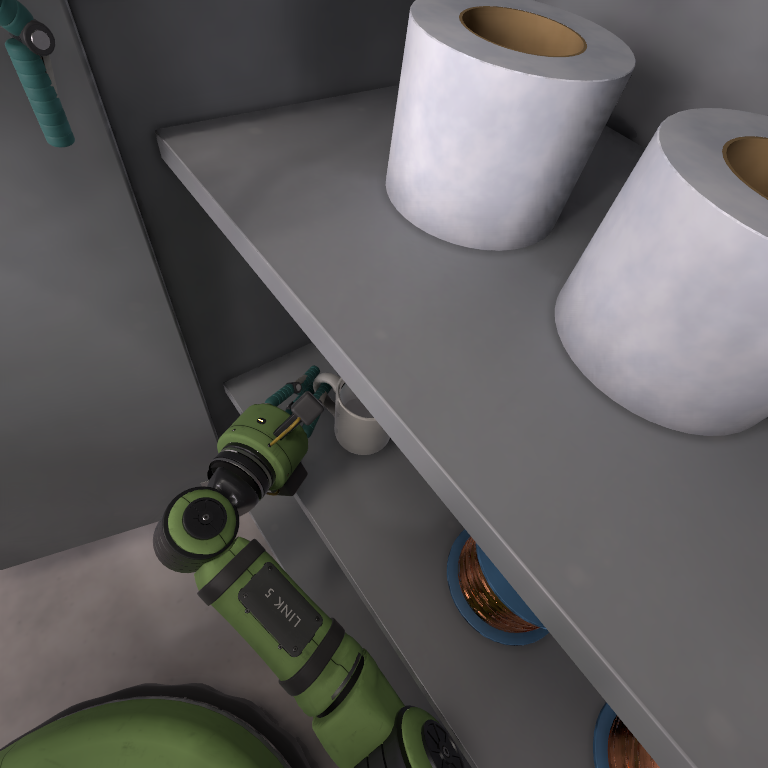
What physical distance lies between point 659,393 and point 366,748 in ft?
1.175

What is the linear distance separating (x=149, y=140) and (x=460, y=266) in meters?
0.273

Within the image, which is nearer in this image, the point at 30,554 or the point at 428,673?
the point at 428,673

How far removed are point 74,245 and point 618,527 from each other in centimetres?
44.8

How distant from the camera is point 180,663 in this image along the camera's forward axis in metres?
0.781

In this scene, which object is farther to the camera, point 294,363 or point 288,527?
point 288,527

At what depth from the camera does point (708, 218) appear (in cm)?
18.2

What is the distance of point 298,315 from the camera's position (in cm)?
28.2

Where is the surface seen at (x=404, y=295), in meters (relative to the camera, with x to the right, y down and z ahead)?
(0.013, -0.056, 0.286)

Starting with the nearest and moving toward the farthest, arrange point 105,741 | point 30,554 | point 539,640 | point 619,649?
point 619,649 → point 539,640 → point 105,741 → point 30,554

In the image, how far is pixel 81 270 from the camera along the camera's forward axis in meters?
0.401

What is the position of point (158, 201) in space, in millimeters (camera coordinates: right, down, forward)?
(-201, -163, 403)

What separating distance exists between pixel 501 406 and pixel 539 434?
2.4 cm

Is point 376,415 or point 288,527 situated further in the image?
point 288,527

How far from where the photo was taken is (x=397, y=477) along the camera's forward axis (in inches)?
23.21

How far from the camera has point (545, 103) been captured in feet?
0.804

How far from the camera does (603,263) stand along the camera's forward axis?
239mm

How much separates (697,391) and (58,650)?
1002mm

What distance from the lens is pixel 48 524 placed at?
710 mm

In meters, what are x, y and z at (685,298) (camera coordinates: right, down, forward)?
(0.135, -0.038, 0.201)

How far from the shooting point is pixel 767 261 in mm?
173

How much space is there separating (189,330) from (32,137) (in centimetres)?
24.7

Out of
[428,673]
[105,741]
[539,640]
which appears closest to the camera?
[428,673]
